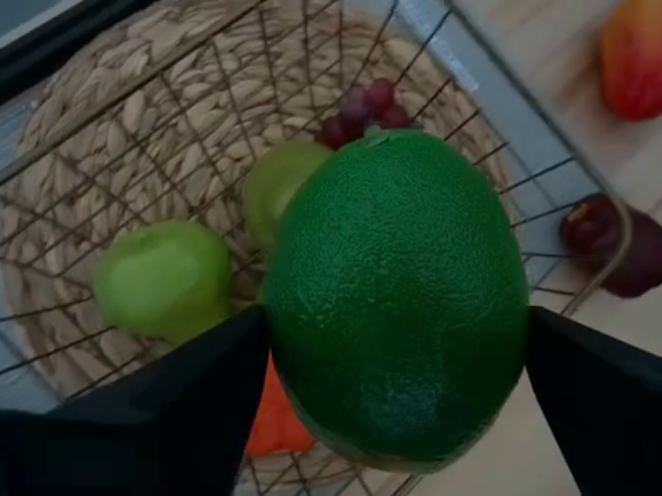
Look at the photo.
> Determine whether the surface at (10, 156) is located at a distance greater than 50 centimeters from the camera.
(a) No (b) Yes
(a) No
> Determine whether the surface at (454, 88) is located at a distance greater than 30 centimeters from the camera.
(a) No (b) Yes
(b) Yes
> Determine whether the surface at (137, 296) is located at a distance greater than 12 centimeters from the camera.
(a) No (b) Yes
(b) Yes
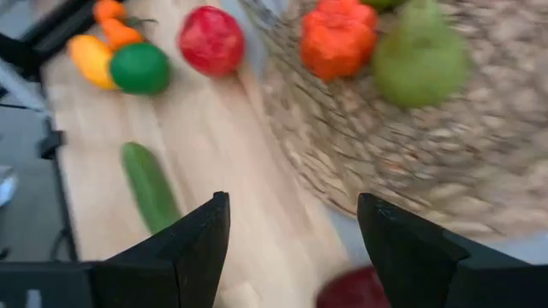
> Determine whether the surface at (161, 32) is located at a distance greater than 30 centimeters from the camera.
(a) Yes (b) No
(a) Yes
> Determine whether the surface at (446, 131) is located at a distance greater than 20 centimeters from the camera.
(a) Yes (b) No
(a) Yes
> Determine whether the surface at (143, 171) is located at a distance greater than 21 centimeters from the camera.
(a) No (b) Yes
(b) Yes
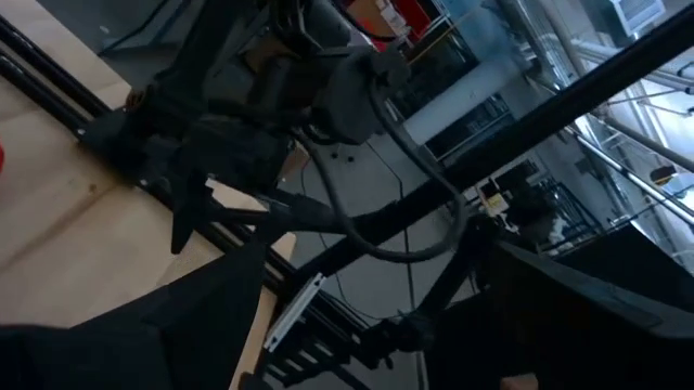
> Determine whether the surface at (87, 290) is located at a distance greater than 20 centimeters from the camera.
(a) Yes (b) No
(a) Yes
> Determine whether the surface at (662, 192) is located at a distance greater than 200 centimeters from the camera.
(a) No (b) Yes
(b) Yes
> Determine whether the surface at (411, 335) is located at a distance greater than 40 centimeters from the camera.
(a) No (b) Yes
(b) Yes
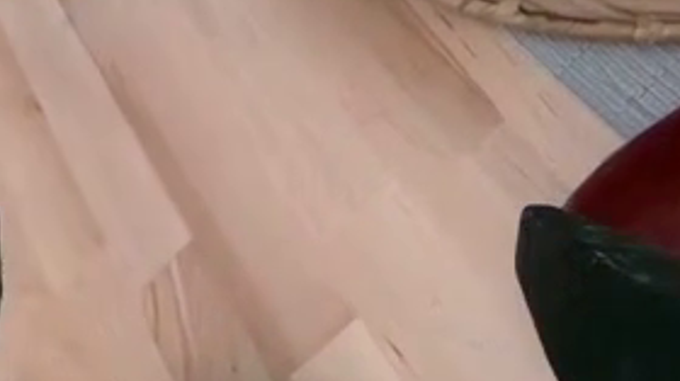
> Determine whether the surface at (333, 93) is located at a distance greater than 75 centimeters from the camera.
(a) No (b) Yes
(a) No
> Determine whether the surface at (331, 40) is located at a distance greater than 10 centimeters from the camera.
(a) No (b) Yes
(b) Yes
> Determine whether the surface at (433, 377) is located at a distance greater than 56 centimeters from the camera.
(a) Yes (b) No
(b) No
